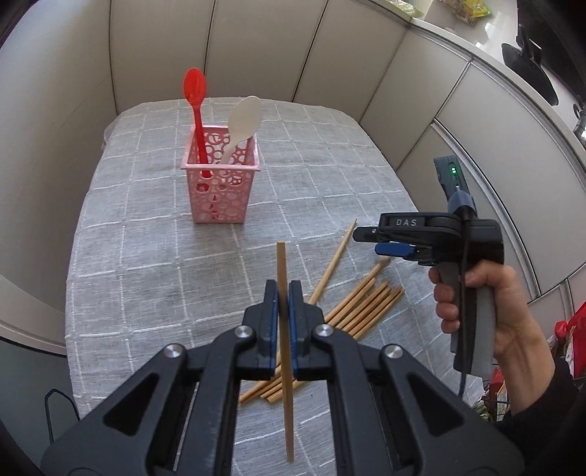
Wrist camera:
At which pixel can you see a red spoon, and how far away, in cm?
195,88, 18.3 centimeters
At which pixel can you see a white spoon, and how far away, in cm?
244,118, 20.5 centimeters
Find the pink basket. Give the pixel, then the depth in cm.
219,190, 21.2 centimeters
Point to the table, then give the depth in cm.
139,256, 20.1 centimeters
